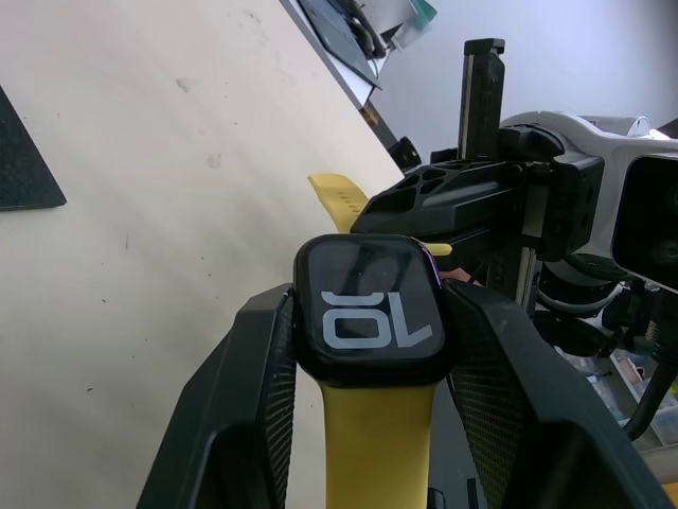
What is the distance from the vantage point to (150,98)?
0.230 metres

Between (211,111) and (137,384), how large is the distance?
191 millimetres

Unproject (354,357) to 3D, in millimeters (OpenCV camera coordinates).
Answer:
(5, 20, 82)

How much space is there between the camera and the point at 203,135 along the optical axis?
0.252 metres

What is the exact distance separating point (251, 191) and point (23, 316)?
0.508 ft

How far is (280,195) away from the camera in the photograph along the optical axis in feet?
0.948

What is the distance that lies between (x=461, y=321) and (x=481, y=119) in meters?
0.089

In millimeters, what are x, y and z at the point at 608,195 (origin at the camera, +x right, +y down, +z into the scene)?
(102, -22, 150)

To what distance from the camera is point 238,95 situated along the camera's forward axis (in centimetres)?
31.8

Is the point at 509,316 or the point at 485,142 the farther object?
the point at 485,142

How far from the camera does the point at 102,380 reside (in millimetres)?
133

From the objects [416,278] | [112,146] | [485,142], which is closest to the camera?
[416,278]

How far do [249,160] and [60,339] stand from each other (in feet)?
0.581

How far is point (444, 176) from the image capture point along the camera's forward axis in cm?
13.4

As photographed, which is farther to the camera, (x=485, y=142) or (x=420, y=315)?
(x=485, y=142)

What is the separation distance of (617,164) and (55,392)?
0.199 metres

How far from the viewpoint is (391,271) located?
0.318 ft

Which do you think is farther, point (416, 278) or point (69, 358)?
point (69, 358)

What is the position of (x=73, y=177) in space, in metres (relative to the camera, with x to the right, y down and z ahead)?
(-0.100, -0.031, 0.163)

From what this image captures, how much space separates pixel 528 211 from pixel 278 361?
0.116 metres

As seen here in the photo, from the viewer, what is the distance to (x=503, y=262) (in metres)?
0.156

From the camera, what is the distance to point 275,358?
7.1 centimetres

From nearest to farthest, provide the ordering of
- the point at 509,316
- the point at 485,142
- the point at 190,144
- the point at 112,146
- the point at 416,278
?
the point at 509,316 < the point at 416,278 < the point at 485,142 < the point at 112,146 < the point at 190,144
